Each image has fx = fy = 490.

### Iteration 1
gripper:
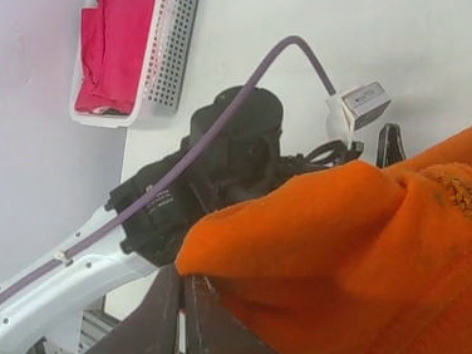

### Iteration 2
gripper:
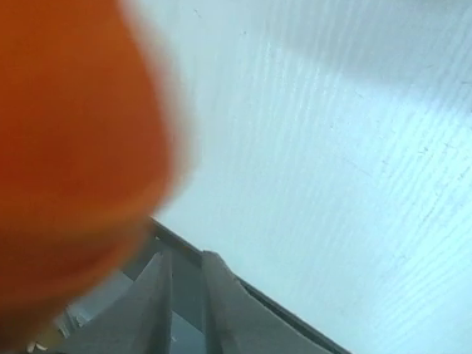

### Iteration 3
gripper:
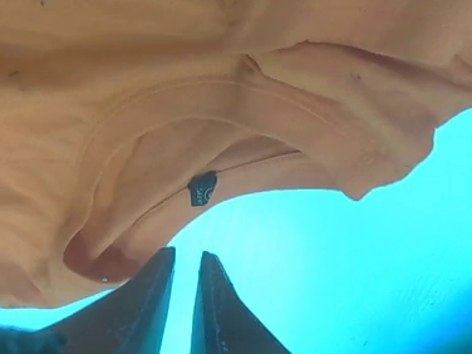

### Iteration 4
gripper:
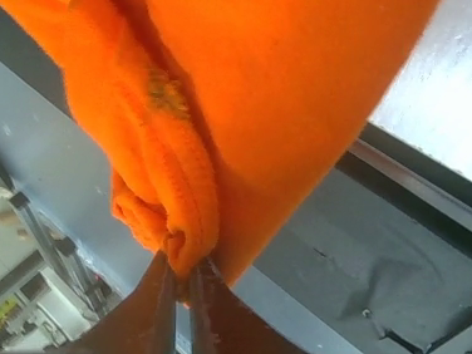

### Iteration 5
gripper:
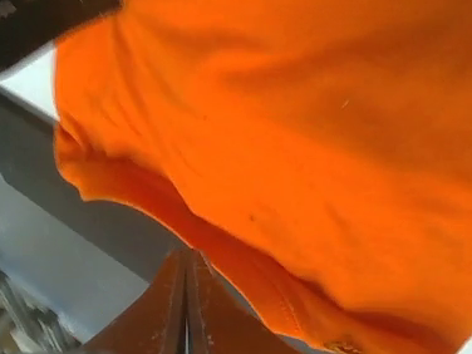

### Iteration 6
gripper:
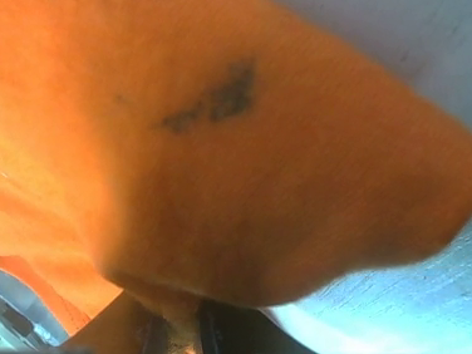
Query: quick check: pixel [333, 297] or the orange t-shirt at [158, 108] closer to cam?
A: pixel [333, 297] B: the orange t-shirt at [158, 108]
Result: B: the orange t-shirt at [158, 108]
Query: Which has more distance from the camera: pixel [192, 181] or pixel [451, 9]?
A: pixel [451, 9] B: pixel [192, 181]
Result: B: pixel [192, 181]
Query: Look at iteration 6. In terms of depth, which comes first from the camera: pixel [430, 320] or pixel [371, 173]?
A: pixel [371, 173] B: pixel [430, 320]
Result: A: pixel [371, 173]
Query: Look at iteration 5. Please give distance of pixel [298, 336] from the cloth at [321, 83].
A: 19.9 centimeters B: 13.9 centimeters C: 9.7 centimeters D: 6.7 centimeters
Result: B: 13.9 centimeters
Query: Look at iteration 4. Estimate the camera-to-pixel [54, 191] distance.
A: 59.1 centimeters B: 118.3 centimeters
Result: A: 59.1 centimeters
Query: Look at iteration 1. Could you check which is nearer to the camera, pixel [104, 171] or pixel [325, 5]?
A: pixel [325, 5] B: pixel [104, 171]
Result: A: pixel [325, 5]
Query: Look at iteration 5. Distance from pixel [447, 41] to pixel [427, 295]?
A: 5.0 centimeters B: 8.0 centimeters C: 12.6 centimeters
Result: C: 12.6 centimeters
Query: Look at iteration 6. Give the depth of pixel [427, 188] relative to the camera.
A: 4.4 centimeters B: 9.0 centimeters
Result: B: 9.0 centimeters
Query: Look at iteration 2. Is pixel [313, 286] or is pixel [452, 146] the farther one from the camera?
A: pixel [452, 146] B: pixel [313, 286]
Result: B: pixel [313, 286]
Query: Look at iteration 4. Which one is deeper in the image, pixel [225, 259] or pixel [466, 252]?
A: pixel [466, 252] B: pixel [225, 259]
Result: A: pixel [466, 252]
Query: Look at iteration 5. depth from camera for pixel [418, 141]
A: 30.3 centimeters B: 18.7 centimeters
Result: B: 18.7 centimeters
